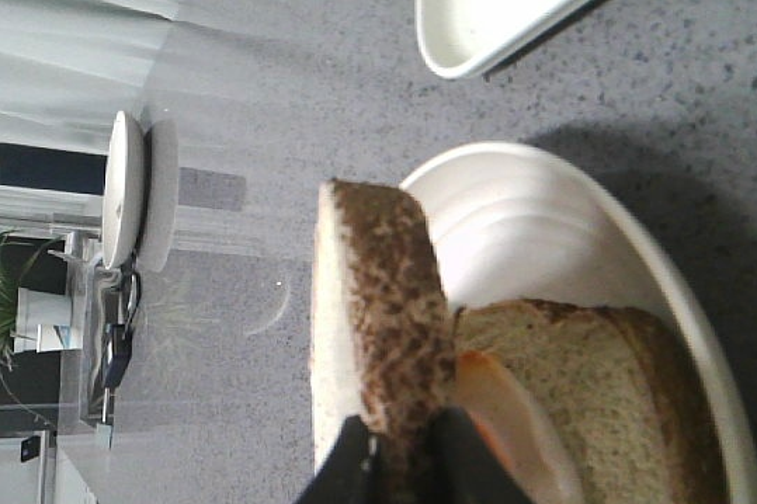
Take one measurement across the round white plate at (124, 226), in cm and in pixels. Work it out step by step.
Physical span ~ 20.1 cm
Edges: (119, 265), (128, 115)
Span in pixels = sqrt((128 - 119)**2 + (265 - 115)**2) = 150 px
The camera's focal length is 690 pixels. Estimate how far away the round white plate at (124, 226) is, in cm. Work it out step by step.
Distance = focal length * physical span / span in pixels = 690 * 20.1 / 150 = 92.5 cm
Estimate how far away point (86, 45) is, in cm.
91.0
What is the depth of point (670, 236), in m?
0.162
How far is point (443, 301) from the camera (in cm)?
10.7
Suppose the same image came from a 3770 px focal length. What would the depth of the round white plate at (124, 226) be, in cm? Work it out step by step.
Distance = focal length * physical span / span in pixels = 3770 * 20.1 / 150 = 505.2 cm
